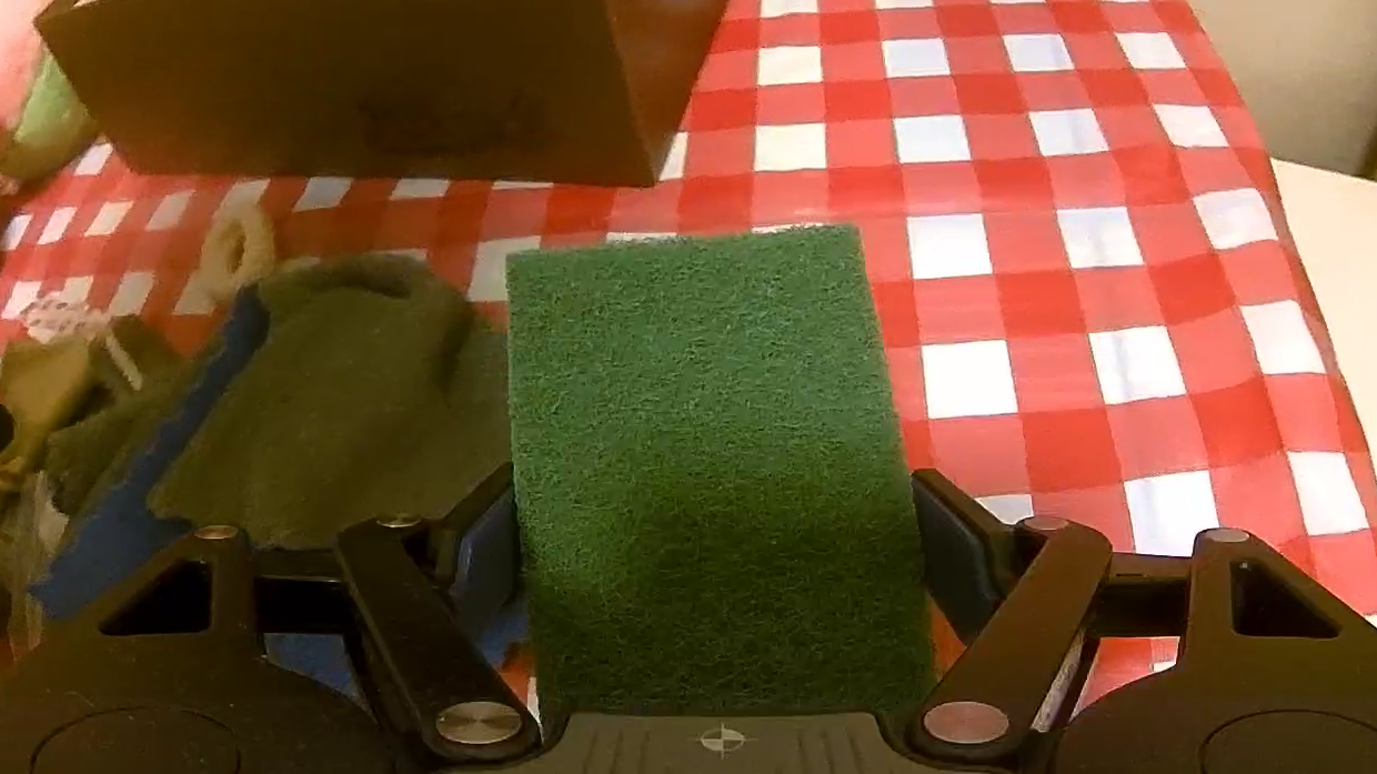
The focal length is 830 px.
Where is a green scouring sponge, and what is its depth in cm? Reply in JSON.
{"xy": [720, 535], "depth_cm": 11.9}
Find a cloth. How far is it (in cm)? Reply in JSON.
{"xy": [1034, 139], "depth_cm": 30.5}
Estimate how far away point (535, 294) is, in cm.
13.7
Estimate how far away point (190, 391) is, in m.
0.217
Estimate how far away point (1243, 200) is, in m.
0.265
